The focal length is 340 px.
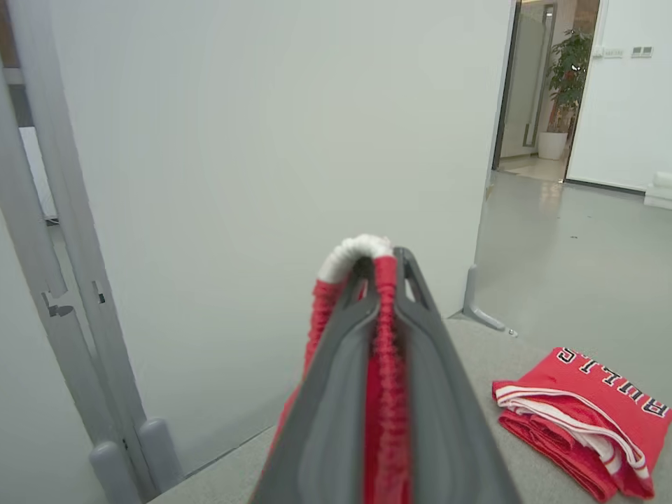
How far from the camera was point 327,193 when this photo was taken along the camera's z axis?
671mm

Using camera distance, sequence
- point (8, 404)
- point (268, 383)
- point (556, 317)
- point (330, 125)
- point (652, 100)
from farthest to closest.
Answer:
point (652, 100), point (556, 317), point (268, 383), point (330, 125), point (8, 404)

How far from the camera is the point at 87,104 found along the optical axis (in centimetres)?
41.9

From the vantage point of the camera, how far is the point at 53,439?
1.699 ft

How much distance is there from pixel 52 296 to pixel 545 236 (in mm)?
2378

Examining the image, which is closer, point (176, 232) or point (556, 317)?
point (176, 232)

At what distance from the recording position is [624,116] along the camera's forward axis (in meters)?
2.67

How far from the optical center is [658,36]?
2293 millimetres

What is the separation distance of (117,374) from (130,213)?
249 millimetres

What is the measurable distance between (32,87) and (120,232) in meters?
0.19

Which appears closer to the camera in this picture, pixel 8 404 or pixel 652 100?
pixel 8 404

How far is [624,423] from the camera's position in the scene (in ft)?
1.18

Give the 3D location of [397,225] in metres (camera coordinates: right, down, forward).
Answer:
(0.153, -0.065, 0.829)

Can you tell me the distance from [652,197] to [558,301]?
2.29 meters

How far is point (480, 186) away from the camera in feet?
3.28

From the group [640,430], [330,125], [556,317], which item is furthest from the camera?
[556,317]

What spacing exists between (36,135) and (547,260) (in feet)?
6.76

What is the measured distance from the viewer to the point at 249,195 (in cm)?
57.8

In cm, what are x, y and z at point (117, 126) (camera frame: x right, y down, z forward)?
(-27.2, -15.7, 44.5)

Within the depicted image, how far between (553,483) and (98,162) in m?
0.63

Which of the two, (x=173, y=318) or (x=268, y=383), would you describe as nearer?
(x=173, y=318)

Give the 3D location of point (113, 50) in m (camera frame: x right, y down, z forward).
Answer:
(-0.263, -0.239, 0.415)

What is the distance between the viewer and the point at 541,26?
3.45 metres
